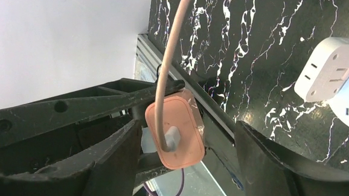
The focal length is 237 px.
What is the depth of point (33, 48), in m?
0.652
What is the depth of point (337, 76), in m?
0.230
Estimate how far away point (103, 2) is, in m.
0.676
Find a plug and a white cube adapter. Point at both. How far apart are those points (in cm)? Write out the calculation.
Plug: pixel (174, 133), depth ≈ 13.7 cm
White cube adapter: pixel (330, 68), depth ≈ 21.6 cm
Difference across the image ≈ 14.5 cm
Depth difference = 21.6 - 13.7 = 7.9 cm
Straight-line distance = sqrt(difference across the image^2 + depth difference^2) = sqrt(14.5^2 + 7.9^2) = 16.5 cm
